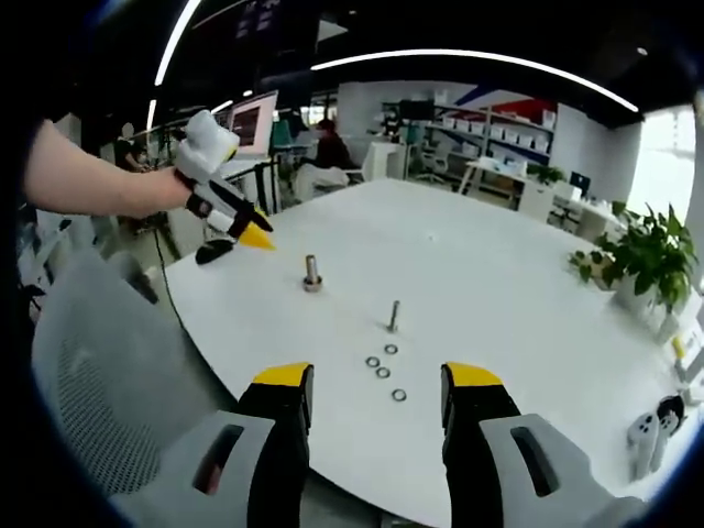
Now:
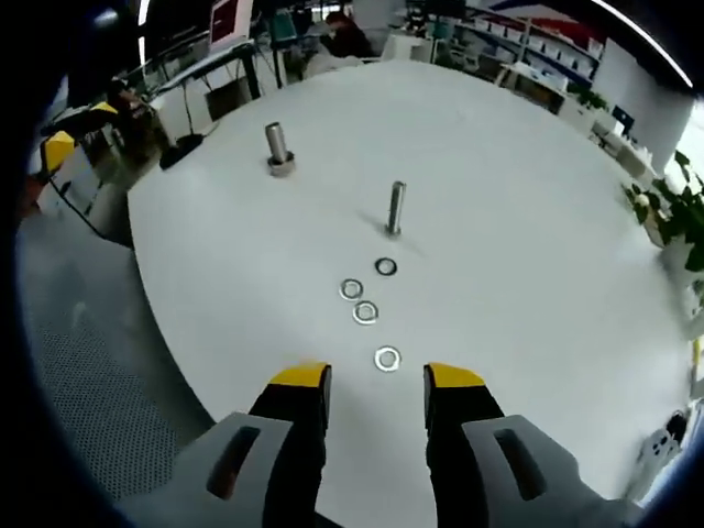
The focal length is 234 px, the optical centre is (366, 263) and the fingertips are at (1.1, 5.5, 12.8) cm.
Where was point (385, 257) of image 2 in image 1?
[390, 344]
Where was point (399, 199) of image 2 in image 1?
[397, 311]
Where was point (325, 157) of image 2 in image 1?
[342, 280]
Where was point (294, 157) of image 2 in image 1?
[322, 280]
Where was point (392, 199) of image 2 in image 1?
[393, 311]
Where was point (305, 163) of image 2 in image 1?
[329, 281]
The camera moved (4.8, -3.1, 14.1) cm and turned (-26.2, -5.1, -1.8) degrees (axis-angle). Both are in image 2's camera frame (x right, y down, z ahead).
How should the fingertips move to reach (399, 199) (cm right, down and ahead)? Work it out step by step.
Same point in image 1: (397, 311)
Lens distortion: small
Corrected for the turn = (397, 311) rotated by (26.2, 5.1, 1.8) degrees = (420, 203)
Parallax in x = 420 − 399 = 21 px
Pixels from centre = 420 − 366 = 54 px
Depth = (focal length × move right − pixels from centre × move ahead) ÷ parallax = (234 × 4.8 − 54 × 14.1) ÷ 21 = (1123.2 − 761.4) ÷ 21 = 361.8 ÷ 21 = 17.2 cm
Right of the camera ≈ 2.5 cm
Down from the camera ≈ -4.9 cm
From the fingertips = (right, down, depth) − fingertips = (2.5, -4.9, 17.2) − (1.1, 5.5, 12.8) = (1.4, -10.4, 4.4) cm
Is that point where the fingertips would close? no
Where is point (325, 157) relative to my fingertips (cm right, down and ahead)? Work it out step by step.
Same point in image 1: (342, 280)
Lens distortion: too large to triangulate
Depth ≈ 28.0 cm
Right of the camera ≈ -5.4 cm
Down from the camera ≈ -13.9 cm
From the fingertips = (right, down, depth) − fingertips = (-5.4, -13.9, 28.0) − (1.1, 5.5, 12.8) = (-6.5, -19.4, 15.2) cm
Is that point where the fingertips would close? no
